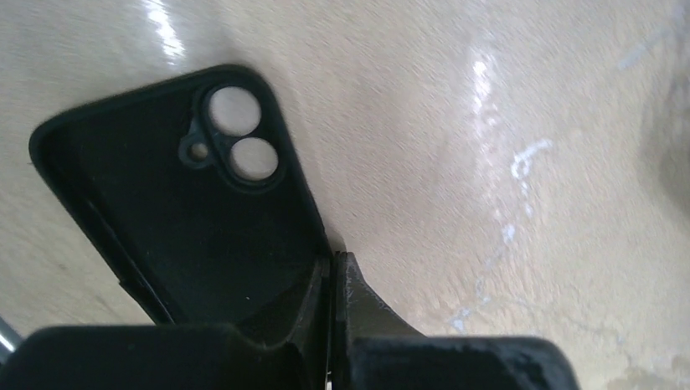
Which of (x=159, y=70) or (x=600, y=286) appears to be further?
(x=600, y=286)

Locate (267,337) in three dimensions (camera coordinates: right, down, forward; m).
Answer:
(-0.015, 0.027, 0.069)

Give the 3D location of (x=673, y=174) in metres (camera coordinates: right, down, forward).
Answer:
(0.135, -0.008, 0.143)

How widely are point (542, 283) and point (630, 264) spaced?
1.67 inches

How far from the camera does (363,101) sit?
0.401 feet

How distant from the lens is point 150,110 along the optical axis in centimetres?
11.7

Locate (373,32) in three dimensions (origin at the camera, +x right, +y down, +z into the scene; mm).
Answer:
(9, -51, 112)

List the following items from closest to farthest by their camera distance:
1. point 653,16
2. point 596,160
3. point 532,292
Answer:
point 653,16, point 596,160, point 532,292

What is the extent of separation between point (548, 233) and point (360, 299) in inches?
4.10

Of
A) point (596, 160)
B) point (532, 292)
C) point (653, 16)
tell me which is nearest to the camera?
point (653, 16)

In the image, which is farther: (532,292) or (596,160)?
(532,292)

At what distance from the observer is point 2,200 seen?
0.436 ft

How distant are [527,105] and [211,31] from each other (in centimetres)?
10.8

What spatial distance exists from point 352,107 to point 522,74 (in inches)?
2.33

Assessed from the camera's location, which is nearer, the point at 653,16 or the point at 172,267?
the point at 653,16

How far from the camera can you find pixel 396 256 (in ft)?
0.508

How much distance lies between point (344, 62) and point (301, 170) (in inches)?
1.57

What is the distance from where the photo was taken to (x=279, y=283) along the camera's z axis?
0.149 meters

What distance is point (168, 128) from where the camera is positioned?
0.392 feet

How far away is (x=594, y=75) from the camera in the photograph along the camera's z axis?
122 millimetres

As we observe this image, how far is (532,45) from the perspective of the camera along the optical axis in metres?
0.116

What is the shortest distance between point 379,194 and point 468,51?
0.059 metres

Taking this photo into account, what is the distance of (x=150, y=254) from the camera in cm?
14.1
